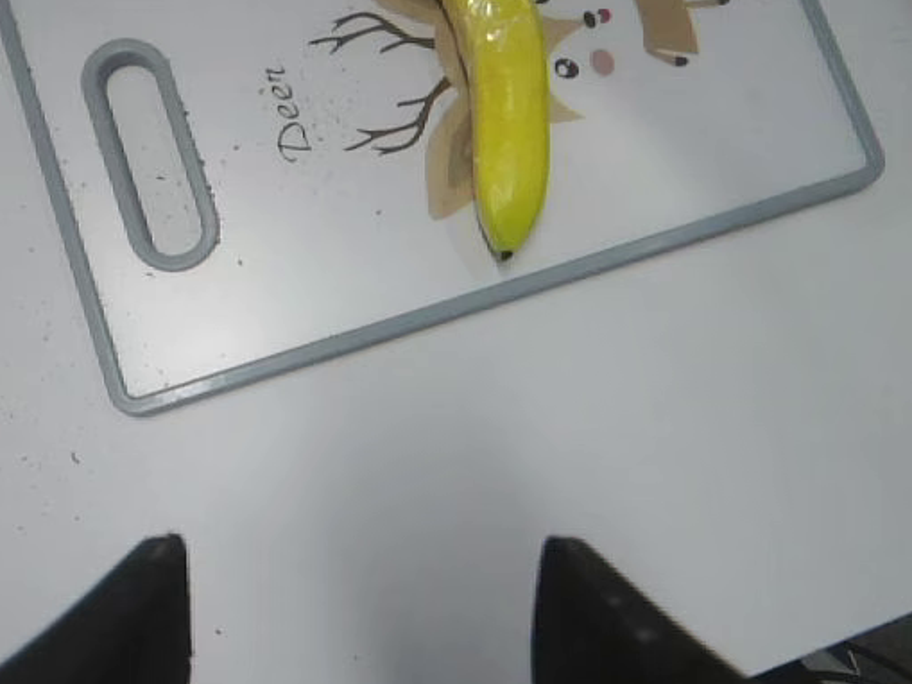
1. Tell me the along-axis distance from the gripper's tips to the board at pixel (92, 305).
Still 26.5 cm.
2. Test item: indicate whether the board at pixel (92, 305) is located left or right of the gripper.
Left!
